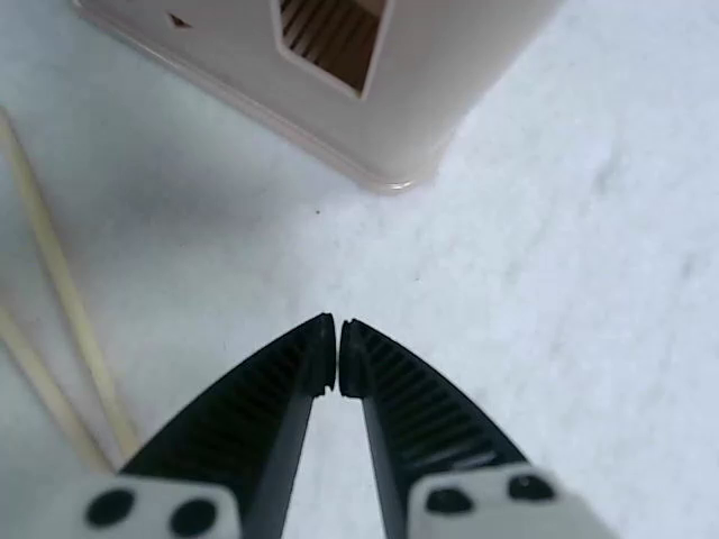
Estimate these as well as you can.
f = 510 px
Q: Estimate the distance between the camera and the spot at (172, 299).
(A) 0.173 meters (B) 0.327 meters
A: (A)
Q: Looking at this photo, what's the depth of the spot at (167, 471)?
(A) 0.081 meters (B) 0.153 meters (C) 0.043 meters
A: (A)
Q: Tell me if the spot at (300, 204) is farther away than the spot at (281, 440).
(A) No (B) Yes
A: (B)
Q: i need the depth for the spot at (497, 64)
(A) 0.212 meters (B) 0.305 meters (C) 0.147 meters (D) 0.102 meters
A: (D)
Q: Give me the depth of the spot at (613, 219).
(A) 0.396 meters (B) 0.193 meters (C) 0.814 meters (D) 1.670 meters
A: (B)
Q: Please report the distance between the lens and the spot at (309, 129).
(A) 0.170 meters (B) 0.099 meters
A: (A)
